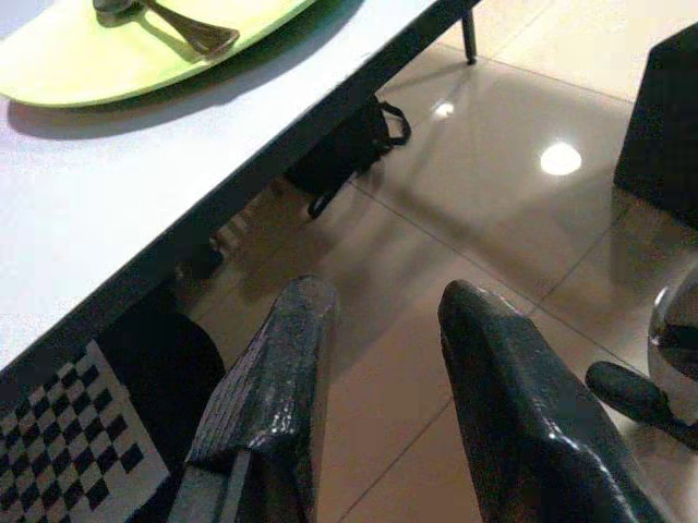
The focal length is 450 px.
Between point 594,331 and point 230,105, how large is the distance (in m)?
0.734

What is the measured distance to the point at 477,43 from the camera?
1142mm

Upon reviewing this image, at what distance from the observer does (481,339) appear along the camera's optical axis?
0.240 ft

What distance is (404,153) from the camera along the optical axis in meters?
0.991

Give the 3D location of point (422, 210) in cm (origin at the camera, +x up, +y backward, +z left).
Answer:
(10.3, -90.5, -14.7)

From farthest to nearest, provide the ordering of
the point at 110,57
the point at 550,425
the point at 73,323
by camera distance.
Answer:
the point at 110,57, the point at 73,323, the point at 550,425

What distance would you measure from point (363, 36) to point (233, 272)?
0.822 meters

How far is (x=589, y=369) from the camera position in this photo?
27.56 inches

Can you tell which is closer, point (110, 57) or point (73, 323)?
point (73, 323)

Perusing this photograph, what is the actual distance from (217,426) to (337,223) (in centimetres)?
88.9

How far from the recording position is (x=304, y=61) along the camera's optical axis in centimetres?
19.3

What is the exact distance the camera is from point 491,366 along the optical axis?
6.9cm

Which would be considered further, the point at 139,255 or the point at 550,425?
the point at 139,255

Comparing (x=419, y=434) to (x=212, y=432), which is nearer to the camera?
(x=212, y=432)

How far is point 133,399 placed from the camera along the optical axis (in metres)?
0.778

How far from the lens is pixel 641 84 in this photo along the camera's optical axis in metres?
0.709

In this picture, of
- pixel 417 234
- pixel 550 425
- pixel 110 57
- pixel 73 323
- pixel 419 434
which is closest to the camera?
pixel 550 425

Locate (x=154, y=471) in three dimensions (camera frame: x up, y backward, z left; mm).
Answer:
(-329, -694, 306)

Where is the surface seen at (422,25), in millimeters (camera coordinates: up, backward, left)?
(103, -193, -32)

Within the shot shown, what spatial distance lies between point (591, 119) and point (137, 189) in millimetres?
958

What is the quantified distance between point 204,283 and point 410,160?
1.721 feet

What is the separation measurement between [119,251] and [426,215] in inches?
30.68

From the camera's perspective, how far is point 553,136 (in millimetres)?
905
